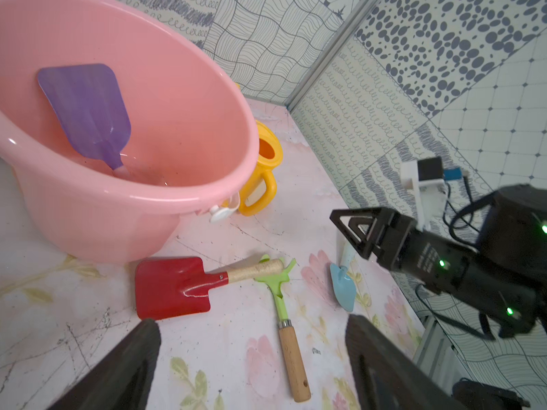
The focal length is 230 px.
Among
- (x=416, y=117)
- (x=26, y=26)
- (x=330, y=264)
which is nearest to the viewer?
(x=26, y=26)

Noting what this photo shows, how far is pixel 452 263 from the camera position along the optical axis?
268mm

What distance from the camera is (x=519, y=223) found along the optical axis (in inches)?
8.61

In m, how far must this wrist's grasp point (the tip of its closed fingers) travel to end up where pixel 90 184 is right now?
0.107

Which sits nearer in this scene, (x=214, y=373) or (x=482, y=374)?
(x=214, y=373)

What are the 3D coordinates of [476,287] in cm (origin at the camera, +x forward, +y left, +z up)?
(25.3, -20.2, -7.7)

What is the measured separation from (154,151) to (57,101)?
0.136 metres

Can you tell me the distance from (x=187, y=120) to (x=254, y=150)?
0.136 m

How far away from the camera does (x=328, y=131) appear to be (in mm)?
780

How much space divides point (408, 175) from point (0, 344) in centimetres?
45.4

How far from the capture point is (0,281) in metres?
0.192

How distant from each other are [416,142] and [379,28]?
1.015 ft

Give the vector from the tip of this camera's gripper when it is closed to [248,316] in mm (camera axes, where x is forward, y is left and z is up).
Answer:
(232, 29, -100)

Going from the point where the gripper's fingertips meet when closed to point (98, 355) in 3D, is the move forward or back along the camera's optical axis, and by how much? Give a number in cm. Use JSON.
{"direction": "forward", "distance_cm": 11.6}

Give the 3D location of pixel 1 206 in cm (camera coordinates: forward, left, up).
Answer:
(21.5, 28.6, -0.1)

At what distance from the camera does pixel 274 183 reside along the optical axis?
344 mm

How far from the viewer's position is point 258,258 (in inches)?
15.40

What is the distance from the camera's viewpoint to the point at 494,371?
1.919 ft

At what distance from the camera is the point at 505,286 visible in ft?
0.787

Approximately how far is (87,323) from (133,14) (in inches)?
11.54

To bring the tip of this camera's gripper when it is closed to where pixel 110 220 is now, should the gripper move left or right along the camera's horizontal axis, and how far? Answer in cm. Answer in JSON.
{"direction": "left", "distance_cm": 11.1}

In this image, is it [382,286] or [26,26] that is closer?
[26,26]

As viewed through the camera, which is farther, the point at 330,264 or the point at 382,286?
the point at 382,286

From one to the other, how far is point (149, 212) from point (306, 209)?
0.442 metres

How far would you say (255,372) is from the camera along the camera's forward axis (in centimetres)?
29.8

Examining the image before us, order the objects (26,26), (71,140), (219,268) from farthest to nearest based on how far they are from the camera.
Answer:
(219,268) > (71,140) > (26,26)

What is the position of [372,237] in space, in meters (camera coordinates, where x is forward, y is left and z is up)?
(0.297, -0.119, -0.037)
